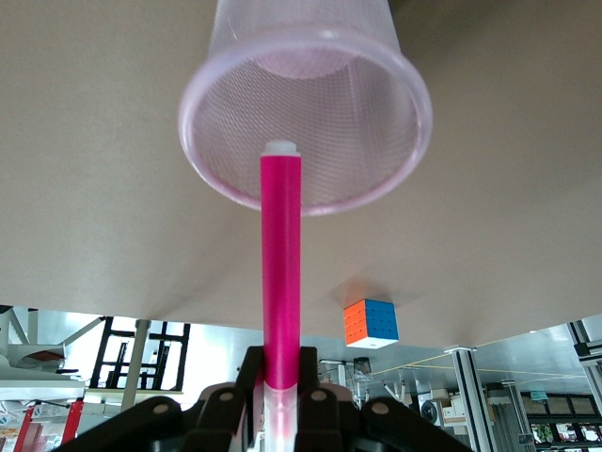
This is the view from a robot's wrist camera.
(1) How far from the colour cube at (369, 323) is the pink marker at (280, 255)?
Options: 45.8 centimetres | 88.7 centimetres
Solution: 45.8 centimetres
(2) For the colour cube at (369, 323), is its width over 12 centimetres?
Options: No | Yes
Solution: No
(3) Need to know the nearer one: the pink marker at (280, 255) or the pale pink cup at (310, 66).
Options: the pale pink cup | the pink marker
Solution: the pink marker
